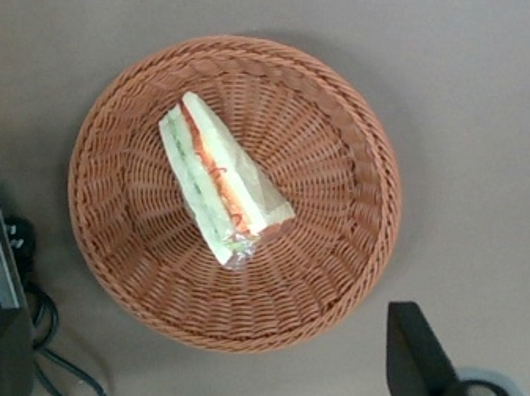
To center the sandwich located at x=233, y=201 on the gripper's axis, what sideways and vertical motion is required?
The gripper should go 2.9 cm left and 6.9 cm down.

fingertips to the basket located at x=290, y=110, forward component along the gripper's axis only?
40.1 cm from the fingertips.

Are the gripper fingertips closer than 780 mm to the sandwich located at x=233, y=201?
yes

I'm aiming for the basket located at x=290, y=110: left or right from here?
Hmm, right.

